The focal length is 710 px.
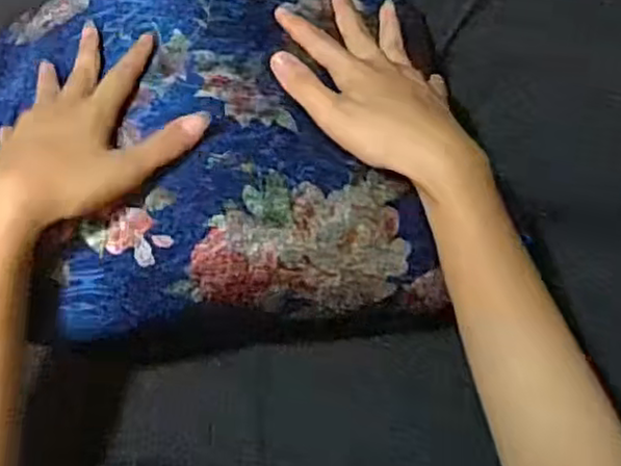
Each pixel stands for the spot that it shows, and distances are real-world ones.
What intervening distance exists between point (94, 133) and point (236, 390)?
19.9cm

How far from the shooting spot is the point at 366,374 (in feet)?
1.598

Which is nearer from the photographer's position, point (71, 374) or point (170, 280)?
point (170, 280)

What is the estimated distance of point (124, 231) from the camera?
15.35 inches

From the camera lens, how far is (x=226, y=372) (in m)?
0.487

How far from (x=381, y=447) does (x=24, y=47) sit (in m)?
0.358

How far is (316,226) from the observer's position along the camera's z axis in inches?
16.36

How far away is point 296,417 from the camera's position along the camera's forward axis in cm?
48.3

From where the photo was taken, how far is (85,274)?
0.388 metres

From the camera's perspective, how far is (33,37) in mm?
480

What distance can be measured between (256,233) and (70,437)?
0.187 m

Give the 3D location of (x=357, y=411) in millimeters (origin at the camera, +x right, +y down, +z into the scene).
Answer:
(26, 109, 482)

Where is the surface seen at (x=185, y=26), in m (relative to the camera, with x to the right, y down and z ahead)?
(-0.084, -0.137, 0.455)

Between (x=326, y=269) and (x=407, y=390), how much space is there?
10.7cm

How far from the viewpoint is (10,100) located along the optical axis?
1.518 feet

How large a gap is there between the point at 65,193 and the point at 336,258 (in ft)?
0.519

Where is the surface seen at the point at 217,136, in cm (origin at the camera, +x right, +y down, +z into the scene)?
(-5.5, -5.6, 41.0)

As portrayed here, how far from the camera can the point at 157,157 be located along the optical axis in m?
0.388

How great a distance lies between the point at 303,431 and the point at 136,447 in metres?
0.106

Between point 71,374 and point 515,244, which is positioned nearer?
point 515,244
